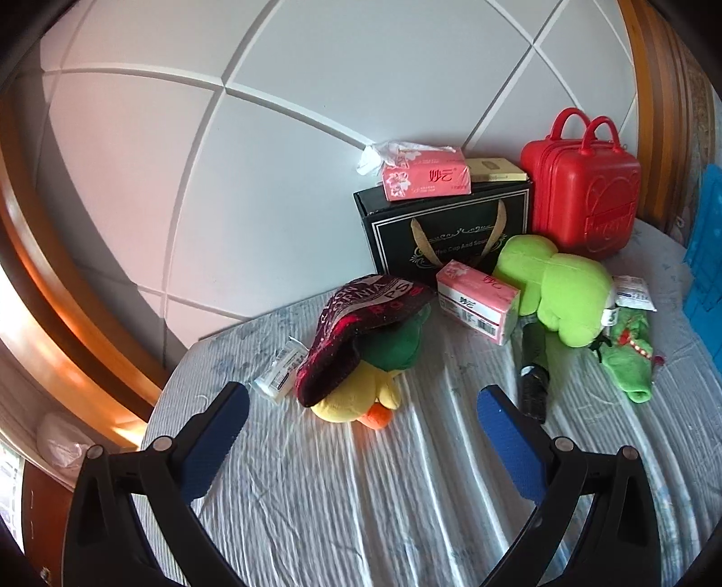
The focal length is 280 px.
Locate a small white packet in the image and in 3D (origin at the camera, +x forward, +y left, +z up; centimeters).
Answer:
[278, 366], at (42.7, 13.3, -9.8)

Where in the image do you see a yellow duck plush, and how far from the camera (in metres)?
(357,395), 0.293 metres

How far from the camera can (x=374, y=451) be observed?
1.026ft

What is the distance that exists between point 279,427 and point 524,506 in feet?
1.131

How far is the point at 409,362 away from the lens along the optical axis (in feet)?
1.074

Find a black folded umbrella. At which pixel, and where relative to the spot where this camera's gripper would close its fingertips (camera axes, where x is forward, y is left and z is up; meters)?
[533, 375], offset (0.161, -0.216, -0.053)

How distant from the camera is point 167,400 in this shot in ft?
1.477

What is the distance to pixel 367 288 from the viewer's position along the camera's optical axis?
0.365 meters

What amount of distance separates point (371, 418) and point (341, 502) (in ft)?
0.379

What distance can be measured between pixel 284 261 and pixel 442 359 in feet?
1.095

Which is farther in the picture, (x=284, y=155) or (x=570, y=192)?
(x=284, y=155)

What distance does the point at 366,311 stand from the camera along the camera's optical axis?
303mm

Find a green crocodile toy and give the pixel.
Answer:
[632,361]

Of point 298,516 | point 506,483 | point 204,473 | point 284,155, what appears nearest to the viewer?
point 204,473

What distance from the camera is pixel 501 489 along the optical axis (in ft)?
0.766

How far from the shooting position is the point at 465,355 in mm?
378

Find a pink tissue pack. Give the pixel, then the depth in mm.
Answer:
(424, 179), 331 mm

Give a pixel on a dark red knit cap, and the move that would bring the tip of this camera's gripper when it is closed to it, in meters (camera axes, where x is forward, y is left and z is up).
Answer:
(361, 312), offset (0.172, -0.001, 0.028)

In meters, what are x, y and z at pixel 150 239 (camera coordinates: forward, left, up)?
(0.404, 0.398, 0.125)

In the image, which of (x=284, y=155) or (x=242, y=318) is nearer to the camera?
(x=284, y=155)

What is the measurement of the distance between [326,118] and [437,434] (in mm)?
481

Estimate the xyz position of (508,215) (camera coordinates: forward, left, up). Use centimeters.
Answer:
(37.7, -23.4, 14.2)

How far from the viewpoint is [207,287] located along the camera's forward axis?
19.76 inches
